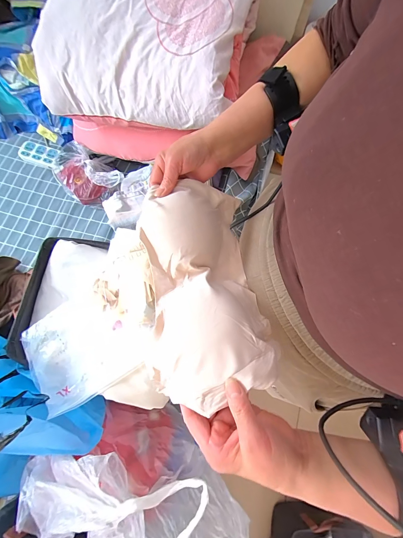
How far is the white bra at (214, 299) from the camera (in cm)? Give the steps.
Opposite edges: (150, 193), (205, 417)
Physical size ≈ 29.6 cm
Apparent size = √((205 - 150)² + (417 - 193)²) = 231 px
Focal length ≈ 250 px
Depth = focal length · physical size / apparent size = 250 · 29.6 / 231 = 32.0 cm
